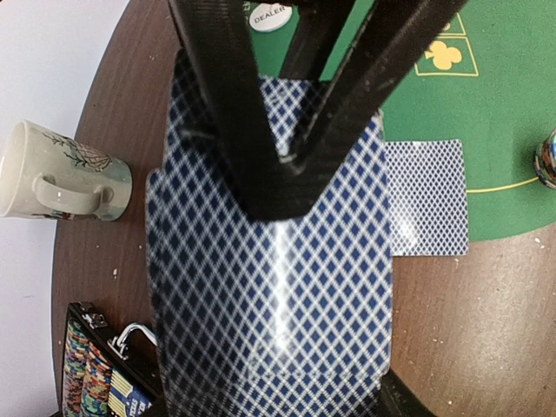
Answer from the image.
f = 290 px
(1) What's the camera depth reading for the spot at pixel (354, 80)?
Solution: 5.3 cm
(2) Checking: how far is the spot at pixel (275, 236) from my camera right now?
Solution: 6.8 cm
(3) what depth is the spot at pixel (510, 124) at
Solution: 17.7 cm
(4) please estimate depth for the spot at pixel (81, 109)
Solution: 36.6 cm
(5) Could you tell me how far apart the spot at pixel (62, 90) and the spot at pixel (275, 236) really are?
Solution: 47.6 cm
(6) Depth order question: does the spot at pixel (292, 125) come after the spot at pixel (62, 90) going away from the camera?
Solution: no
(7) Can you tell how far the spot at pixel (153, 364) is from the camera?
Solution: 26.5 cm
